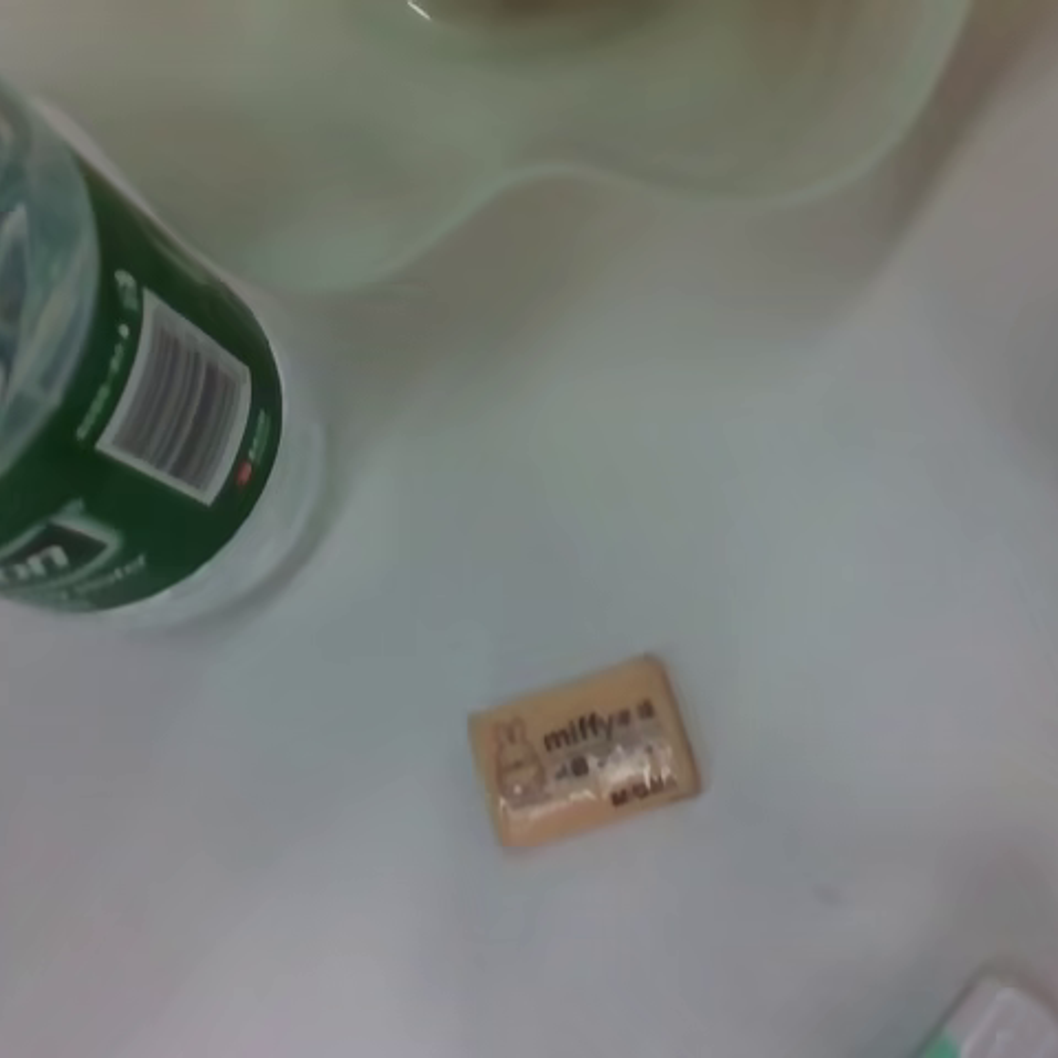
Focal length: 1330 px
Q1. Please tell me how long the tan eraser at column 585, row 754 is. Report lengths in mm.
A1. 31 mm

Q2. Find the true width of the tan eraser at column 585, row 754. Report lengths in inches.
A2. 0.8 in

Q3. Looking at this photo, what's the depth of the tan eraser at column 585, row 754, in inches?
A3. 8.0 in

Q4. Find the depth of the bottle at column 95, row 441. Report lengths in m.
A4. 0.158 m

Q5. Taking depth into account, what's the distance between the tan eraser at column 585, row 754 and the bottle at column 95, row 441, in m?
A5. 0.085 m

